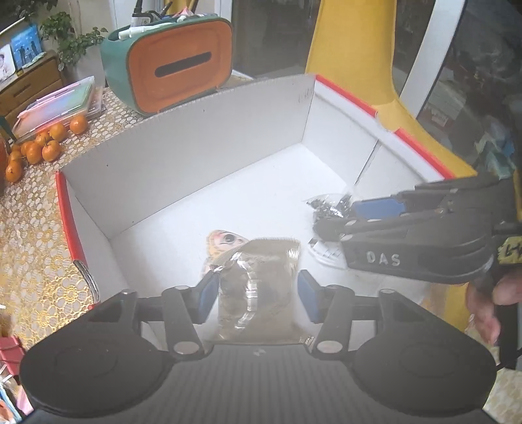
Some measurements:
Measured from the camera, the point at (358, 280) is 22.3 cm away.
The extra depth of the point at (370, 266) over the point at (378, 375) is 8.3 cm.
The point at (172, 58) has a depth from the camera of 28.1 cm.
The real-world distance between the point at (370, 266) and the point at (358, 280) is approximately 10.8 cm.
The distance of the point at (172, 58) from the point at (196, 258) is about 28.1 cm.
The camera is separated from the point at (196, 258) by 22.4 cm.
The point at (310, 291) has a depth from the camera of 10.8 cm.
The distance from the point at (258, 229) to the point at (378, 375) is 20.7 cm.
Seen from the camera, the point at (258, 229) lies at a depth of 24.8 cm.
